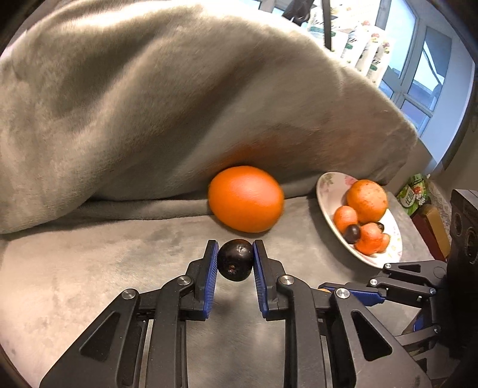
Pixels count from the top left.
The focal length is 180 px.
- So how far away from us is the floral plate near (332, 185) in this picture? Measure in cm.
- Depth: 26.1 cm.
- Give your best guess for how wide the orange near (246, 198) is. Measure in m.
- Looks like 0.073 m.
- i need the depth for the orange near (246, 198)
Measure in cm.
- I'd say 15.8 cm.
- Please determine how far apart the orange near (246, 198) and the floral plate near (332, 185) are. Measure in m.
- roughly 0.177 m
